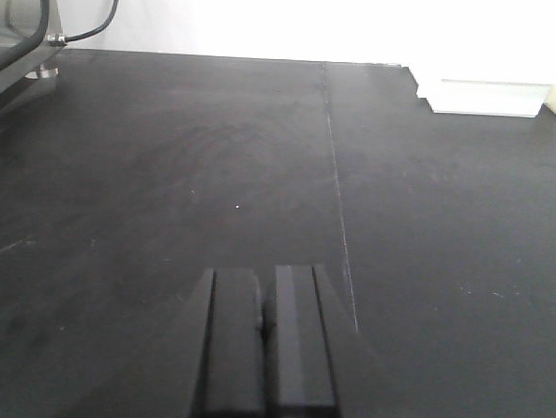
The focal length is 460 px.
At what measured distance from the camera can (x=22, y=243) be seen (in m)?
0.36

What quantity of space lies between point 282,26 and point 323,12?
70 mm

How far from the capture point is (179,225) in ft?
1.27

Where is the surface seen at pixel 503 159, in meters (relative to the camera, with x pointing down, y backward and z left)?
(-0.054, -0.510, -0.244)

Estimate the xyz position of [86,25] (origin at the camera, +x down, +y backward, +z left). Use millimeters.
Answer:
(-302, -743, 316)

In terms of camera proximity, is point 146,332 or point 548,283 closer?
point 146,332

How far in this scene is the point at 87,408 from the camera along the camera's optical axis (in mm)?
66

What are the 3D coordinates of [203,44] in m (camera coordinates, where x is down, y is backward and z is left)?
(-0.280, -0.772, 0.126)

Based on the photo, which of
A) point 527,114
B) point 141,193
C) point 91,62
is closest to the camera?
point 141,193

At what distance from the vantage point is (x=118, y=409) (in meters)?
0.07

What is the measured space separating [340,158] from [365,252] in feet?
0.50

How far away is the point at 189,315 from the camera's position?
0.304ft

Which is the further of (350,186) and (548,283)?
(350,186)

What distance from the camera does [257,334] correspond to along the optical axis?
0.295 ft

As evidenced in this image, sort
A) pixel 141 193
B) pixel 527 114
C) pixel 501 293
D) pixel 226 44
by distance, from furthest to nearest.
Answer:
pixel 226 44, pixel 527 114, pixel 141 193, pixel 501 293

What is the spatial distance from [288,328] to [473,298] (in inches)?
11.18

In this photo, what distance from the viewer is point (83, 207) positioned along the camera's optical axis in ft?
1.31

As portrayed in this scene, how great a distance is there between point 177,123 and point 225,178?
140mm

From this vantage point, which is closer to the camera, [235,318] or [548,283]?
[235,318]

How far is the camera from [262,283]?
0.34 metres

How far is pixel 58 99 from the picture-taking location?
592 mm

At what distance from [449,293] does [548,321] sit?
0.06 meters

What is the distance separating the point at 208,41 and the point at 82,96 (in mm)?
255
